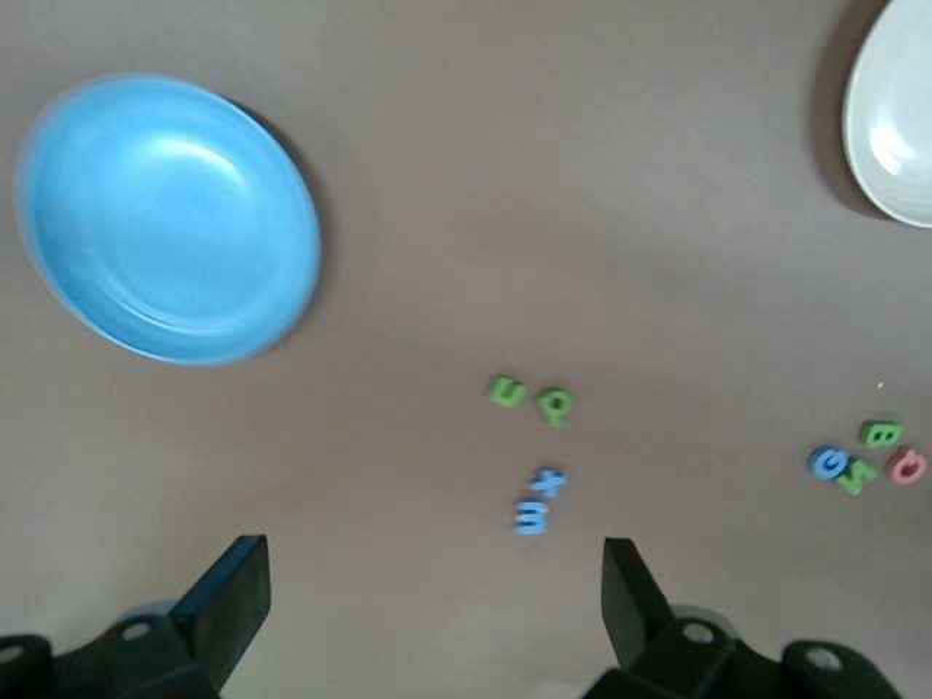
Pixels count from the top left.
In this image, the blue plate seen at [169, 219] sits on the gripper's left.
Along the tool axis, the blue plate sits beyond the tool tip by 26.2 cm.
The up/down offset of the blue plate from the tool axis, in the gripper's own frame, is 14.0 cm up.
